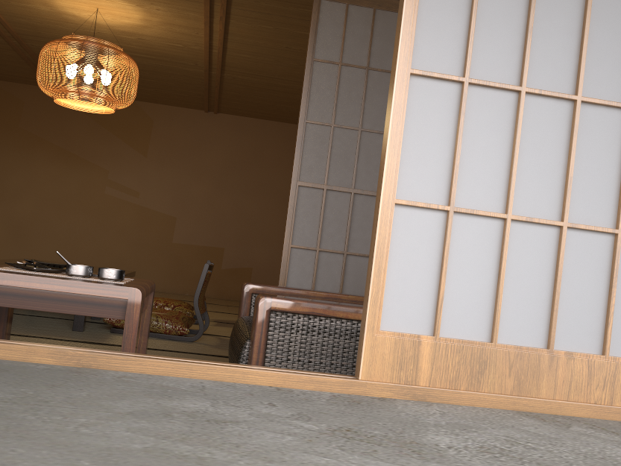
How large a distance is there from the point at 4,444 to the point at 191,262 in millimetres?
8137

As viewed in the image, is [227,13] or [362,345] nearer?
[362,345]

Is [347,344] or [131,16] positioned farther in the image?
[131,16]

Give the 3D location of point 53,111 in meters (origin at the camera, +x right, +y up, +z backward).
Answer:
(-3.38, 1.60, -8.60)

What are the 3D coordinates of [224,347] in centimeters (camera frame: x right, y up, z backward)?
(-58, -77, -445)

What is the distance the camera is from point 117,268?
342 inches

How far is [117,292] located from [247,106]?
6.69 metres

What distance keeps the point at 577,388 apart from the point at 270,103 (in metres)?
6.91

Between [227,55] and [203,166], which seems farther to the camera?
[203,166]

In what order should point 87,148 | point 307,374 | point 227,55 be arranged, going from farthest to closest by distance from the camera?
point 87,148 → point 227,55 → point 307,374

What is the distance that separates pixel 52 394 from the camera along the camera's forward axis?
1063mm

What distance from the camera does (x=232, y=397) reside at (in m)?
1.21

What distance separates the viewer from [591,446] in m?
1.20

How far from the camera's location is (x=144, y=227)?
875cm

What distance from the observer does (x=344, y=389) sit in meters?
1.40

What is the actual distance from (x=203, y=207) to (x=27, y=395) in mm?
7931

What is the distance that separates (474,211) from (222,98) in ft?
22.7

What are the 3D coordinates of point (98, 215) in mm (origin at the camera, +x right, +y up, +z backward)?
(-2811, 227, -8654)

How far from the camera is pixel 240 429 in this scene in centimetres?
100

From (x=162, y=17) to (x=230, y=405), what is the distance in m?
4.90

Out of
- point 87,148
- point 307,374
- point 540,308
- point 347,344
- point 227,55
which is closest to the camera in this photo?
point 307,374

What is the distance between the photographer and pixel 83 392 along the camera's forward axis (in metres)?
1.10

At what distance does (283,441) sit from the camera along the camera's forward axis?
0.96 meters
